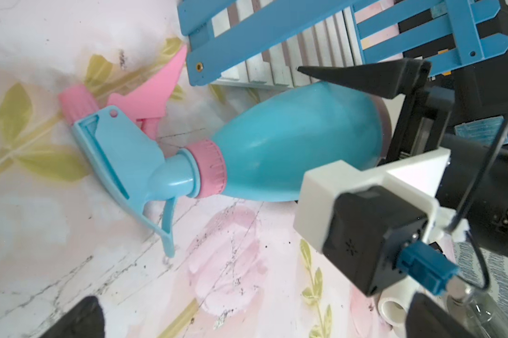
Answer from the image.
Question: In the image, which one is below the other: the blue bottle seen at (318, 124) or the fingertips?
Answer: The fingertips

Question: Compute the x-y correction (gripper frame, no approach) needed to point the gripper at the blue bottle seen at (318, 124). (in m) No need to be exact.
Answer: Right by 0.04 m and up by 0.00 m

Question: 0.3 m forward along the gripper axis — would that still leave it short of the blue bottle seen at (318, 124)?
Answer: Nope

